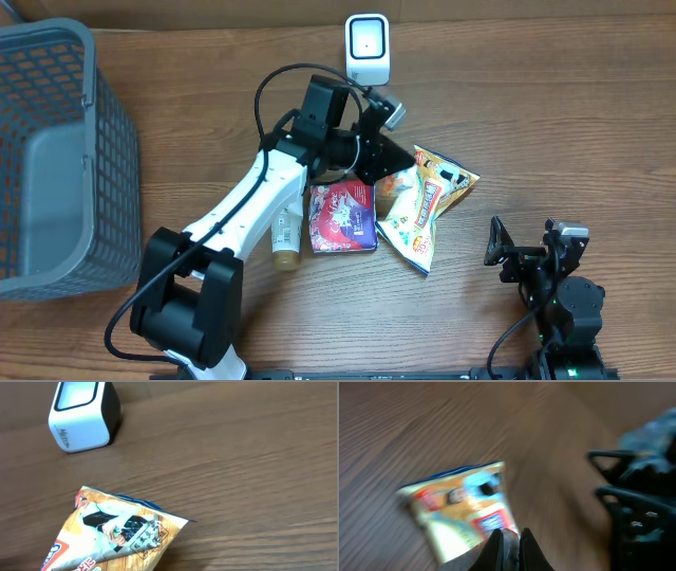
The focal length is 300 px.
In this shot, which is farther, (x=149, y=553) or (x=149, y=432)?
(x=149, y=432)

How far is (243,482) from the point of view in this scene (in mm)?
320

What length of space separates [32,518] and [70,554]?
0.679 feet

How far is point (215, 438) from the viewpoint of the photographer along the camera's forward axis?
1.335ft

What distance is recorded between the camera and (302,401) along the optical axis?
41.1cm

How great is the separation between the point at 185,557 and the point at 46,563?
0.111m

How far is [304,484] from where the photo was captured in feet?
0.937

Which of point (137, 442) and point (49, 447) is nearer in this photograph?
point (137, 442)

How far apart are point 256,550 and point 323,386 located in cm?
31.4

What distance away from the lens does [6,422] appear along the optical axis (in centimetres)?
70.4

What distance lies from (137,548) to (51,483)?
10.97 inches

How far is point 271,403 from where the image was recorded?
435mm

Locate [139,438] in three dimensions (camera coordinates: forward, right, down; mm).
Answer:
(482, -44, -59)

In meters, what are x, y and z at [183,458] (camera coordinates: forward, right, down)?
(0.395, 0.020, -0.024)

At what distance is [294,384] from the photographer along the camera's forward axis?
46.2 cm

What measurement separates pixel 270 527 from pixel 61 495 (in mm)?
282

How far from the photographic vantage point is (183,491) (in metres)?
0.341

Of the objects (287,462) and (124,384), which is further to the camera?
(124,384)

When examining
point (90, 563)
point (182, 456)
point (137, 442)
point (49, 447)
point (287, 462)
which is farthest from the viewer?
point (49, 447)

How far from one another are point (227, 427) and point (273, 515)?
187 mm

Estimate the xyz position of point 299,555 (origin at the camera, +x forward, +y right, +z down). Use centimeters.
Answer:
(22.7, 10.6, 6.4)

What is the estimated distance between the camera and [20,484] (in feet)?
1.591

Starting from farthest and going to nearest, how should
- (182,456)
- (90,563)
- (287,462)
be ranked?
(182,456)
(287,462)
(90,563)
